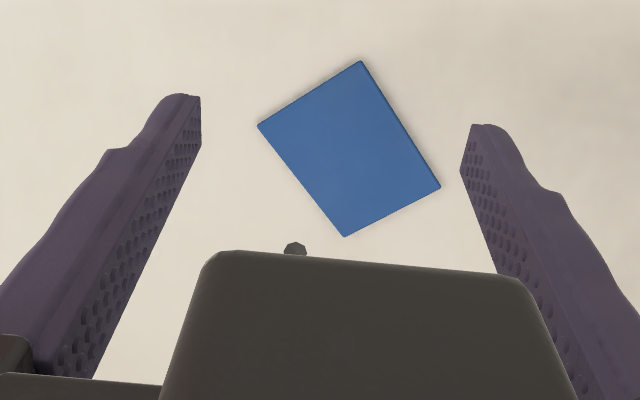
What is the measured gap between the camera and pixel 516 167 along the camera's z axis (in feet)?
0.462

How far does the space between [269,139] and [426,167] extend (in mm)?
80

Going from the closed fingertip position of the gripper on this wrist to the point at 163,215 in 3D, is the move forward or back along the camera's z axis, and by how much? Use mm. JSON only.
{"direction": "back", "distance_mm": 38}

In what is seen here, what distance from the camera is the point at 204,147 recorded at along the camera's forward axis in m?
0.274

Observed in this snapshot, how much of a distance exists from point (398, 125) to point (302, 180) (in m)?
0.056

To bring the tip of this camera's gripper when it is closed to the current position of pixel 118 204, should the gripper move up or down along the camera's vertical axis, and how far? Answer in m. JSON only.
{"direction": "down", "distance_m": 0.021}

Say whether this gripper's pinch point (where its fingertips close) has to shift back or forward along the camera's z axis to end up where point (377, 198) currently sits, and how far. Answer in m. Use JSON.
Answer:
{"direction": "forward", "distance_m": 0.116}

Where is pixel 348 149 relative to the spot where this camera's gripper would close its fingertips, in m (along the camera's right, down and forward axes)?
(0.010, -0.005, 0.101)

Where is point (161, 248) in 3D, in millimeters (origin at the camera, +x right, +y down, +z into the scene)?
(-90, 28, 309)

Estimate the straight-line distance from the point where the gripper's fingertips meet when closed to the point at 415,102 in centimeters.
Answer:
10.3

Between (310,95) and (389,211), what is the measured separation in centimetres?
7.6

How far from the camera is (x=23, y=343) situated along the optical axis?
0.076 meters

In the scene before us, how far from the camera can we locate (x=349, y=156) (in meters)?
0.271

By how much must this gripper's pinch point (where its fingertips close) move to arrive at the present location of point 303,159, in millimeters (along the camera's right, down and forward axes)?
(-13, 0, 105)

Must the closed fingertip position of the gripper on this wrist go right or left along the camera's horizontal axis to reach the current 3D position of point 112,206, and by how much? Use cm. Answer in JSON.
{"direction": "left", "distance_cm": 4.6}

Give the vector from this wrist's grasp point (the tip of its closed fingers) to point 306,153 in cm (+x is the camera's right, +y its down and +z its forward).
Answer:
(-1.1, -0.3, 10.3)

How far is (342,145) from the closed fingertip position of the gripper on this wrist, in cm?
10.1

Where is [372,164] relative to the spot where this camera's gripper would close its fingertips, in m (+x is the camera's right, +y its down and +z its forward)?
(0.022, 0.002, 0.105)

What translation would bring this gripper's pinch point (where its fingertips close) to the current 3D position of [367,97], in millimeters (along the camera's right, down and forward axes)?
(18, -28, 87)

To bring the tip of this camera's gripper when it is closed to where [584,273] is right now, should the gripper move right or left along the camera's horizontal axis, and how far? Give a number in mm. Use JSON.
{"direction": "right", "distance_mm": 47}
